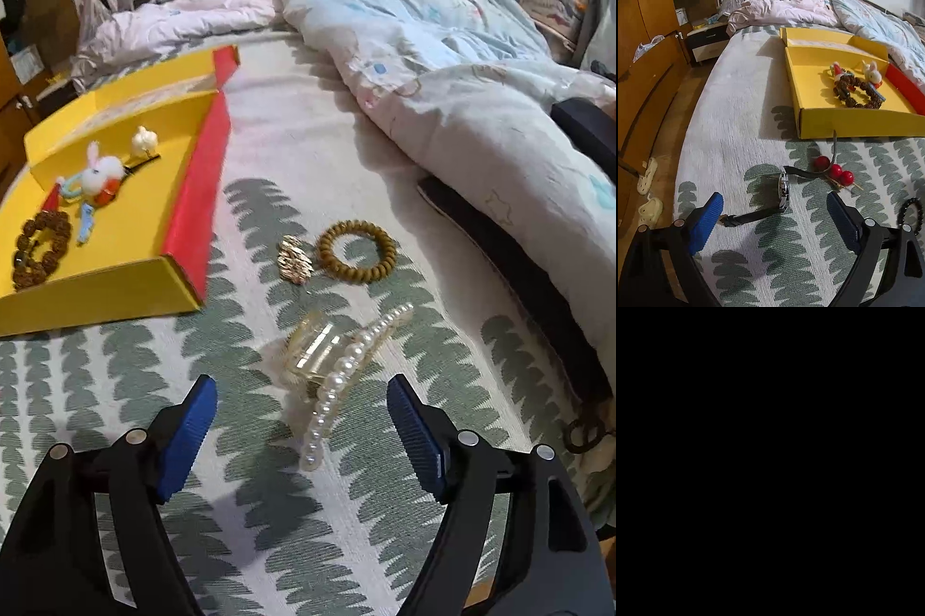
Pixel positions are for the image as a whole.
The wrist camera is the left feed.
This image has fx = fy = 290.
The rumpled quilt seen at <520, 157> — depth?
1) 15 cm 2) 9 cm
1) 15 cm
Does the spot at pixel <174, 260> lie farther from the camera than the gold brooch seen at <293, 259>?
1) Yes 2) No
2) No
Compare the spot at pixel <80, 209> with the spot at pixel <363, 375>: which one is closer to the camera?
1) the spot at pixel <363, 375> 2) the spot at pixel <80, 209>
1) the spot at pixel <363, 375>
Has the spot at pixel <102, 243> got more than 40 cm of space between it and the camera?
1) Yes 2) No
2) No
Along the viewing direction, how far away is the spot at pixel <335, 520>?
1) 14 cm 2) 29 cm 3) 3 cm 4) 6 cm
1) 14 cm
